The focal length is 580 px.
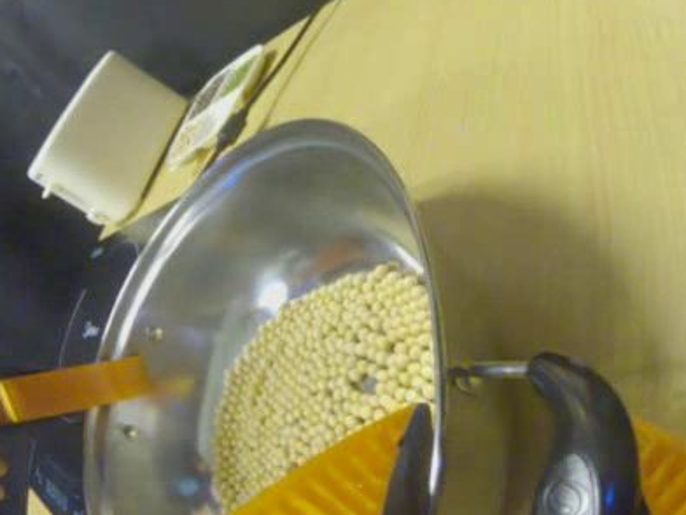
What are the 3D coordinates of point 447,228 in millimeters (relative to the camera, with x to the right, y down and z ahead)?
(53, -16, 283)

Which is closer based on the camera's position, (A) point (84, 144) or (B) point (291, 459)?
(B) point (291, 459)

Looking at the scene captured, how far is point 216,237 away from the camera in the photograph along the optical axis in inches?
12.64

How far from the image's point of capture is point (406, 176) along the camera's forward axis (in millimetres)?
330

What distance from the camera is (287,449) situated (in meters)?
0.274

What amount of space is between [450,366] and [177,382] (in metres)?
0.255

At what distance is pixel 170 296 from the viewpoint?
0.340 meters

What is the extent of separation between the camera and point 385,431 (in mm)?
134

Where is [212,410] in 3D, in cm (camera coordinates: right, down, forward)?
(-8.5, 10.7, 33.4)

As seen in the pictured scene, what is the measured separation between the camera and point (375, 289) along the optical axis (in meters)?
0.265

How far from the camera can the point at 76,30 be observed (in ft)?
2.583

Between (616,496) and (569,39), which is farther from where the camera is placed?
(569,39)

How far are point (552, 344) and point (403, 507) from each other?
0.130m

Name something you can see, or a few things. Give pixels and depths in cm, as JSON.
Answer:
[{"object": "pot", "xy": [258, 296], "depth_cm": 32.9}]

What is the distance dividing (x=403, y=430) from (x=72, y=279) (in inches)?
40.52

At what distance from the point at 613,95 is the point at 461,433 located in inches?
7.85

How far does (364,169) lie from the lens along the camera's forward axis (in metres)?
0.218

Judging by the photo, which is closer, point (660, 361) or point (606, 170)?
point (660, 361)
